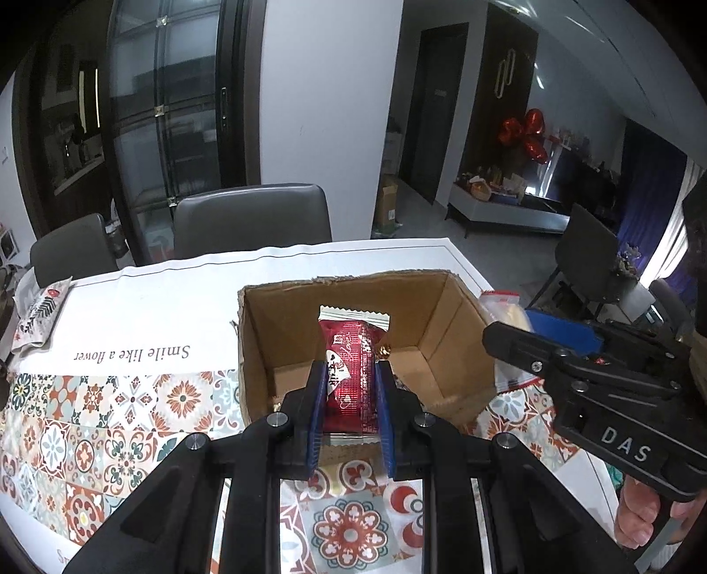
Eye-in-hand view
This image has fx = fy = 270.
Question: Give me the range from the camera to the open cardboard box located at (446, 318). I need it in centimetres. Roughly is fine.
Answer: 32 cm

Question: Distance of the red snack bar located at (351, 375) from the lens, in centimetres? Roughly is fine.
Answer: 11 cm

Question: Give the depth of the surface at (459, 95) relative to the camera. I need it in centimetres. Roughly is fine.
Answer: 185 cm

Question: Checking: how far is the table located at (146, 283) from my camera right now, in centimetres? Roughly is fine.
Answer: 45 cm

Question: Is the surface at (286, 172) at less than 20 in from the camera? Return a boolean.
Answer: false

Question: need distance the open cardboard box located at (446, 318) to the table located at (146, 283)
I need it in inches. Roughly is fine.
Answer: 22 in

